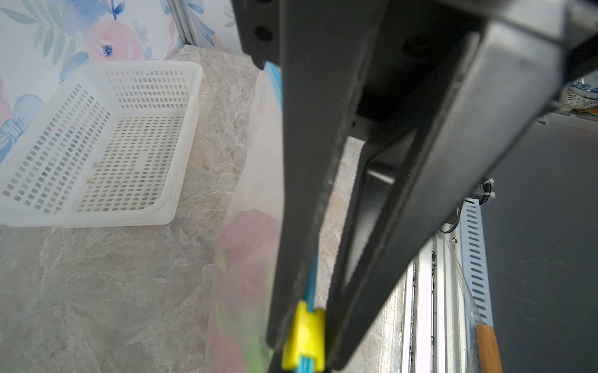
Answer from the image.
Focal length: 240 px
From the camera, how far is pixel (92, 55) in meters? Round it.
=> 0.53 m
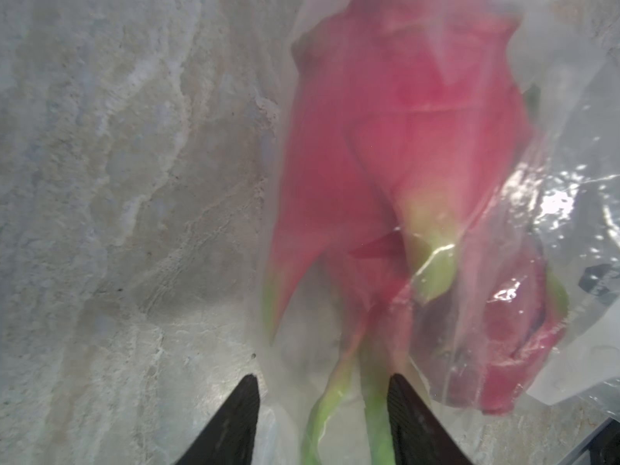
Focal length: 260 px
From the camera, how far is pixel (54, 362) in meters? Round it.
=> 0.13 m
